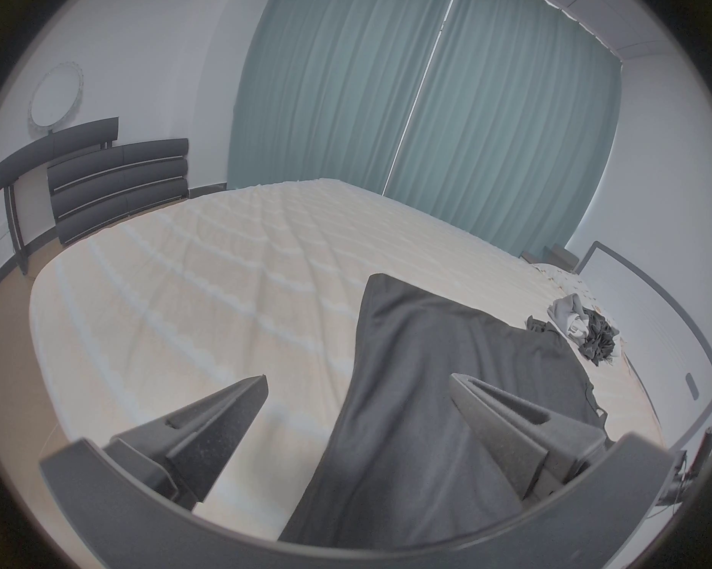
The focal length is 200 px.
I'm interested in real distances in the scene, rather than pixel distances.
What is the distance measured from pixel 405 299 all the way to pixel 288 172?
178.7 centimetres

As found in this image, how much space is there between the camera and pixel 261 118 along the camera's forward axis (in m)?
1.346

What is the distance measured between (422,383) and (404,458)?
8.3 centimetres

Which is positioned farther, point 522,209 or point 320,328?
point 522,209

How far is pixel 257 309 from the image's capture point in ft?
0.712

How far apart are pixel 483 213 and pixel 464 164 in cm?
41.5

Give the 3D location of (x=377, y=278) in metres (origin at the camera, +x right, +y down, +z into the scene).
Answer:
(0.034, -0.010, 0.320)

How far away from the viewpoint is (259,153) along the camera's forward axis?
5.036 ft

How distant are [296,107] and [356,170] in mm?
778

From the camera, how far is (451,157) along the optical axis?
121.4 cm

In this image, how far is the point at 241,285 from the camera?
23.9cm

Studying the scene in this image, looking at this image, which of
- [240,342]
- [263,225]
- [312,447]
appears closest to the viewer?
[312,447]

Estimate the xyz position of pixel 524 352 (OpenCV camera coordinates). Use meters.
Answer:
(0.318, 0.129, 0.292)

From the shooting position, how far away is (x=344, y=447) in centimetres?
12.6

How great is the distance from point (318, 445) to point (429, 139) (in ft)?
5.544

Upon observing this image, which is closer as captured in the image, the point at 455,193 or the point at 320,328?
the point at 320,328

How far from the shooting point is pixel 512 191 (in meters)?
1.194

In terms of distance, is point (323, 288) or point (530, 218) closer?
point (323, 288)

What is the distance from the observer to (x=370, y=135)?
127.8 cm

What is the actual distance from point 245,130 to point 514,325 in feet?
7.735

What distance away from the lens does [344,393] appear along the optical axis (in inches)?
6.80

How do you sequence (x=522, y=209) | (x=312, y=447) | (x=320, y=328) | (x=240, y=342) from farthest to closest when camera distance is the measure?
1. (x=522, y=209)
2. (x=320, y=328)
3. (x=240, y=342)
4. (x=312, y=447)

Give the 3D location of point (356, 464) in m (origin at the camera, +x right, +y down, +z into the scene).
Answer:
(0.000, 0.136, 0.117)
